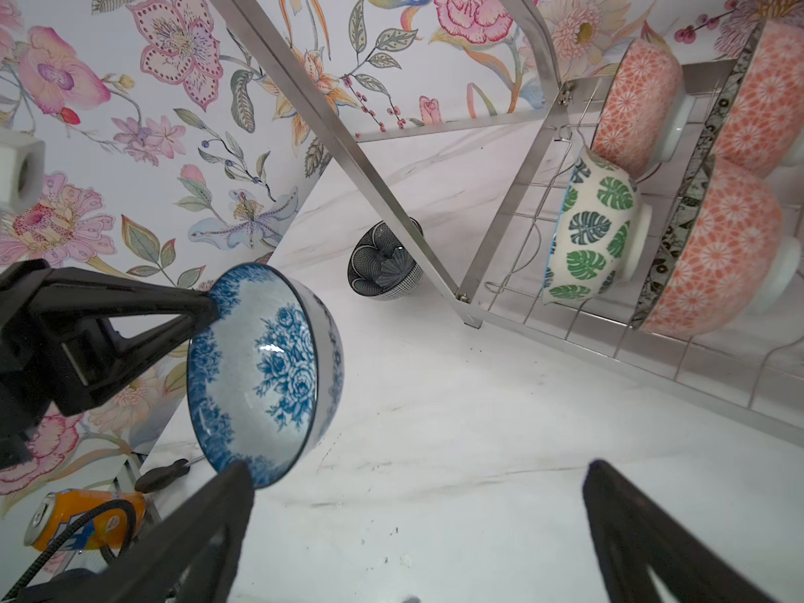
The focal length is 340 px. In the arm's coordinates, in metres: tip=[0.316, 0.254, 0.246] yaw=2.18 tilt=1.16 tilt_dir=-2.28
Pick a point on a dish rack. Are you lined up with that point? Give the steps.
Dish rack: pixel (744, 384)
Spot straight below the gripper: (565, 527)
Offset right in the picture ≈ 0.144 m
Offset up in the picture ≈ 0.079 m
Picture right, in the arm's axes = (cos(yaw), sin(yaw)) = (cos(2.18), sin(2.18)) = (-0.572, 0.820)
Picture up, in the arm's axes = (-sin(yaw), cos(yaw)) = (-0.820, -0.572)
Move = offset right * picture right + offset up * picture up = 0.144 * (-0.572, 0.820) + 0.079 * (-0.820, -0.572) = (-0.147, 0.073) m
New position = tip + move = (0.316, 0.254) + (-0.147, 0.073) = (0.169, 0.327) m
Length of the move = sqrt((-0.147)^2 + 0.073^2) = 0.164 m
Lined up (within 0.02 m)? 0.164 >= 0.02, so no
